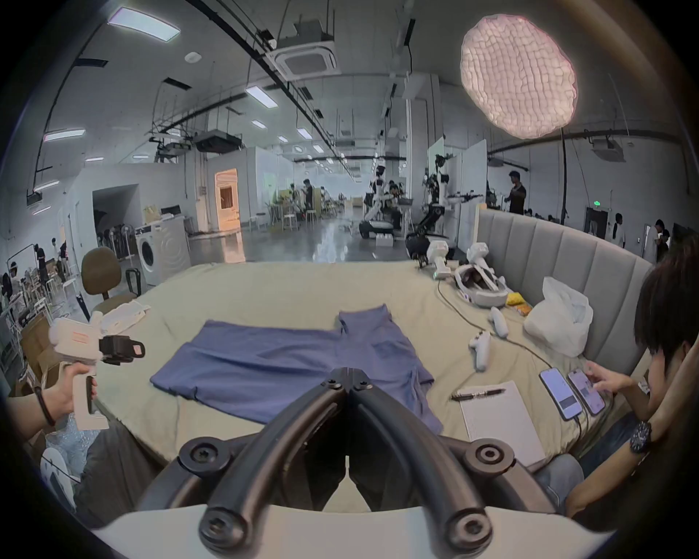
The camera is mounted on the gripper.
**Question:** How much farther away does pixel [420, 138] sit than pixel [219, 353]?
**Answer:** 4.42 m

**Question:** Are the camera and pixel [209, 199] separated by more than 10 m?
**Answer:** No

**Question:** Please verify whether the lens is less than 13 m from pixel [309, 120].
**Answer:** Yes

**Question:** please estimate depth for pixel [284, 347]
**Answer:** 0.50 m

